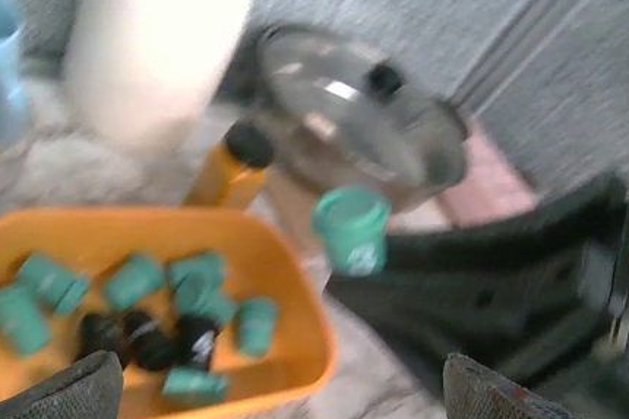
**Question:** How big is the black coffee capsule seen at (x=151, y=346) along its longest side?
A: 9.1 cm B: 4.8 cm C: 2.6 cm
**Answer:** B

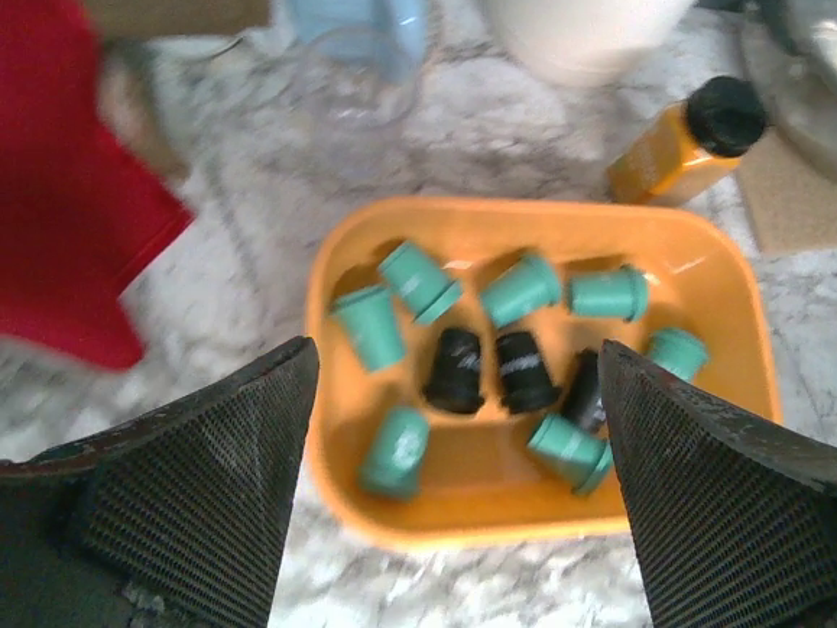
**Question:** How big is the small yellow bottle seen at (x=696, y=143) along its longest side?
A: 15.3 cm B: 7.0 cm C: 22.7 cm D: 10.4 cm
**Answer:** D

